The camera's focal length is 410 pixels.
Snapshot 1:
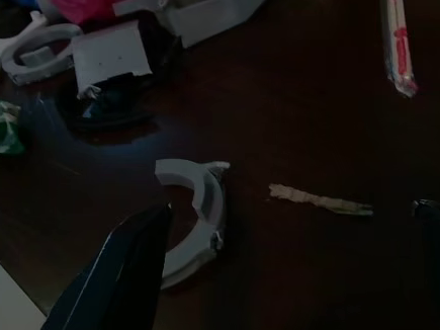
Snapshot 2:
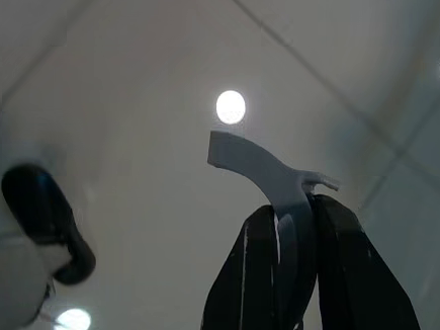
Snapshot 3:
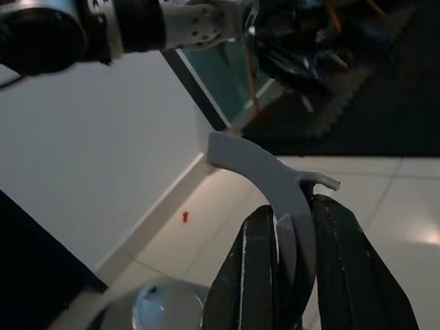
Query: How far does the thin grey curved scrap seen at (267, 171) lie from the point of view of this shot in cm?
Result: Close to 10.3cm.
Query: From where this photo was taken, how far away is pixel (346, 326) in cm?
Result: 6.9cm from the camera.
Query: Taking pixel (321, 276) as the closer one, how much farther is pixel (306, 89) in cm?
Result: My estimate is 22.3cm.
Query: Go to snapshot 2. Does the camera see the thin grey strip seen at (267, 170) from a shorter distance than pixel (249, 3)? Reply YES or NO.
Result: YES
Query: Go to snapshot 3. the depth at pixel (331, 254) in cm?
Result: I'd estimate 8.0cm.
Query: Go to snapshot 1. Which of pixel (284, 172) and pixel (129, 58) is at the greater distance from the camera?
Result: It's pixel (129, 58).
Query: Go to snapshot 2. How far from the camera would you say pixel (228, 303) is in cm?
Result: It's roughly 7.5cm from the lens.
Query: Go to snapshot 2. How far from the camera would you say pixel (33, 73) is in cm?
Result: I'd say 61.1cm.
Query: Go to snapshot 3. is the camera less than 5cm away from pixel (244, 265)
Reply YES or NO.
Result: NO
